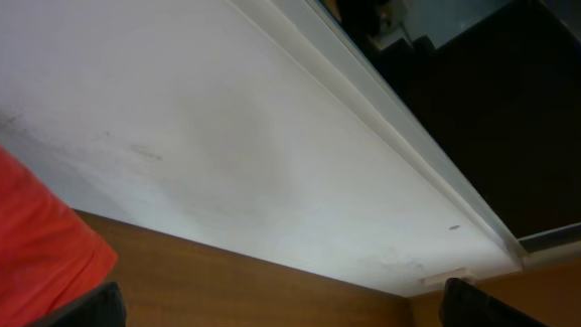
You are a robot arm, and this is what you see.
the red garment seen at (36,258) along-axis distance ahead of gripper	137 millimeters
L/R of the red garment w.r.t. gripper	left
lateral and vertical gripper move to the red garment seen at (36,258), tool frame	left 201 millimeters / down 99 millimeters
